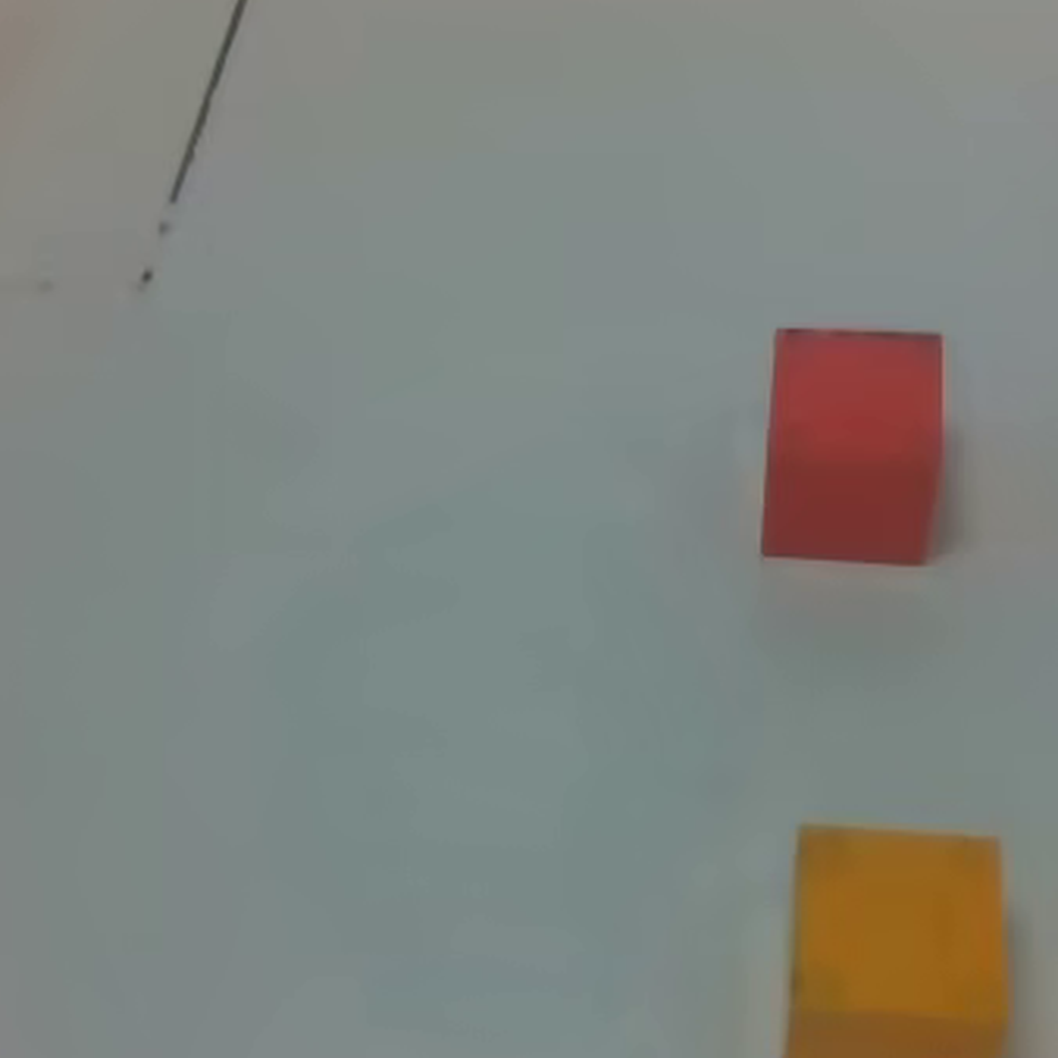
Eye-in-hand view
Input: Set the gripper width for the red block located at (x=859, y=399): how wide is it?
Output: About 0.038 metres, judging by the image.
Input: distance the red block located at (x=859, y=399) and the orange block located at (x=899, y=931)
Output: About 0.142 metres apart.
Input: Depth to the orange block located at (x=899, y=931), please.
Output: I'd estimate 0.362 metres.
Input: What's the distance to the red block located at (x=859, y=399) from the camera position?
Output: Its depth is about 0.446 metres.
